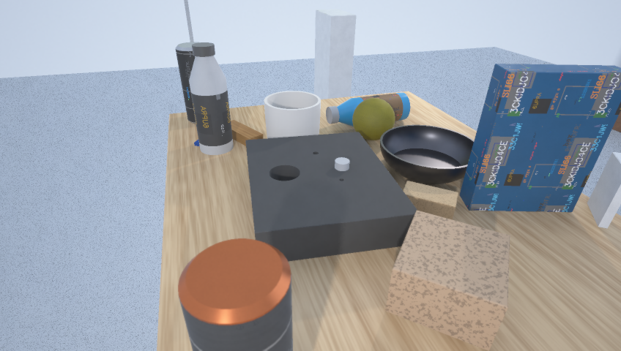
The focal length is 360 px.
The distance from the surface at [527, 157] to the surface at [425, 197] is 11.7 cm.
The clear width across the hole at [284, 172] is 3.7 cm.
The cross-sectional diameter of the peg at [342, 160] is 1.8 cm.
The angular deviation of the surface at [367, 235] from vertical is 0 degrees.
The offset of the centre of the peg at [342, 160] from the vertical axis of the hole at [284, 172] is 7.0 cm.
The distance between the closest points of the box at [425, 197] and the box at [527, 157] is 1.4 cm.
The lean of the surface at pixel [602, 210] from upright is 1 degree.
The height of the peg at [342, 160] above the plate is 0.9 cm.
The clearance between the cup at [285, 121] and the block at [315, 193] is 0.5 cm.
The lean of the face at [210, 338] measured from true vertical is 0 degrees.
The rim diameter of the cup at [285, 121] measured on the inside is 7.6 cm.
